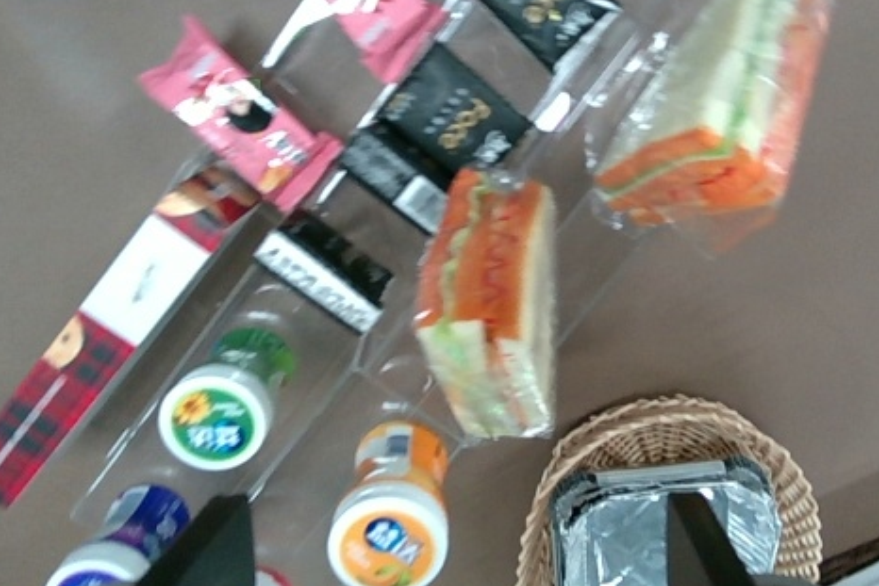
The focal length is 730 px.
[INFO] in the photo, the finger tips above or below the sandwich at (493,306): below
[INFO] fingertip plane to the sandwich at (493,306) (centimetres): 14.0
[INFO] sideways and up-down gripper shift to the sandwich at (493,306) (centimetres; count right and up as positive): 0.1, 1.4
